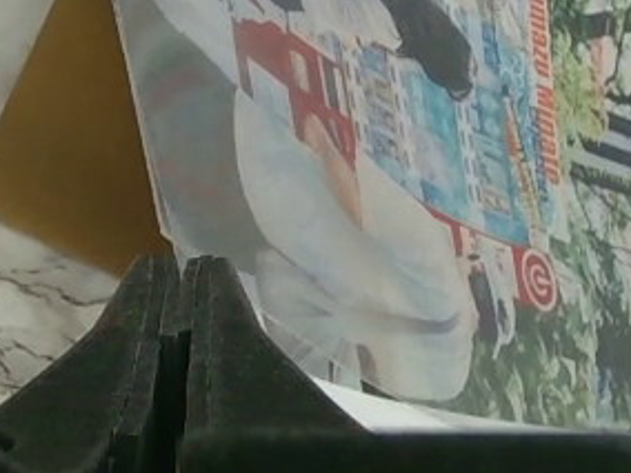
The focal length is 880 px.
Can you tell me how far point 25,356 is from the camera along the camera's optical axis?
0.272 m

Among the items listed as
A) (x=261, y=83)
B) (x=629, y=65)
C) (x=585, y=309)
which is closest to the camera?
(x=261, y=83)

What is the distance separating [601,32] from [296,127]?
22.5 centimetres

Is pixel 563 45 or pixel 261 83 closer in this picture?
pixel 261 83

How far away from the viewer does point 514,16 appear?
1.420 ft

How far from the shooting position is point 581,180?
44.6cm

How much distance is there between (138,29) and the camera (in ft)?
0.980

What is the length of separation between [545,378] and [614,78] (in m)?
0.173

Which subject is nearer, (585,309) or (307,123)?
(307,123)

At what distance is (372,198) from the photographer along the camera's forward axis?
35.6 centimetres

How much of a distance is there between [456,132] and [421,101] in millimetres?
24

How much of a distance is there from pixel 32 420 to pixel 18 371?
0.205 metres

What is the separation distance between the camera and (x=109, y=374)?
0.303 feet

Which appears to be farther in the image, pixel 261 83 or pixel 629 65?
pixel 629 65

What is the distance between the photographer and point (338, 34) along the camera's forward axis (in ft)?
1.171

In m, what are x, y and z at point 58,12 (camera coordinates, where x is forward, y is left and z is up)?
(0.292, 0.089, 0.078)

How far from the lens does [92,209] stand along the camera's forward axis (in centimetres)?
29.0

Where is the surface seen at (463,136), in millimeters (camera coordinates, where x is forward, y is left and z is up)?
(396, -65, 45)

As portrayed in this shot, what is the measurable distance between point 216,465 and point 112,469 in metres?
0.032

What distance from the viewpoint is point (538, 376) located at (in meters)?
0.404

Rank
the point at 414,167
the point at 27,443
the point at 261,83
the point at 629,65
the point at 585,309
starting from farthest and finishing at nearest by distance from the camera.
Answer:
the point at 629,65
the point at 585,309
the point at 414,167
the point at 261,83
the point at 27,443

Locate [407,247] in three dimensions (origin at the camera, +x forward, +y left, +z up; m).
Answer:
(0.364, -0.037, -0.004)

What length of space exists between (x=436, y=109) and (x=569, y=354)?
0.130 meters
